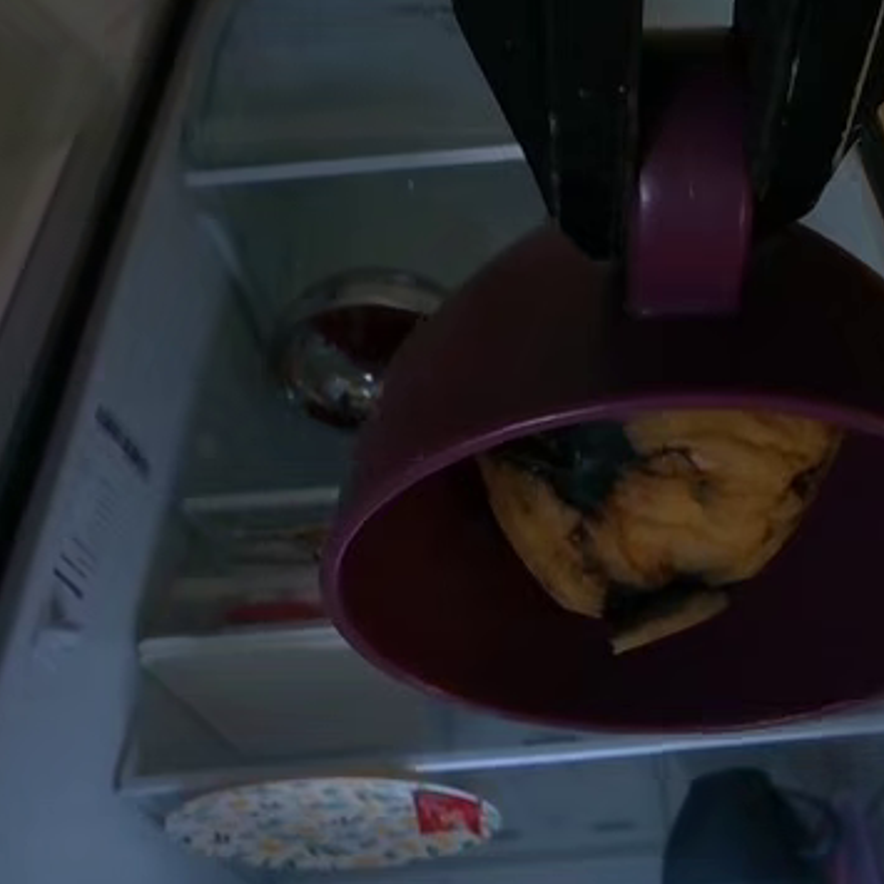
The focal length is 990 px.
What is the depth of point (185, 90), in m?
0.697
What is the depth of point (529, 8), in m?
0.074
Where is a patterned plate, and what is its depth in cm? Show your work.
Location: (319, 825)
Opposite edges: (165, 824), (499, 824)
Size in pixels = 499 − 165 = 334 px
Physical size ≈ 17.6 cm
Depth = focal length × physical size / size in pixels = 990 × 17.6 / 334 = 52.2 cm
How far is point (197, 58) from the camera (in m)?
0.727
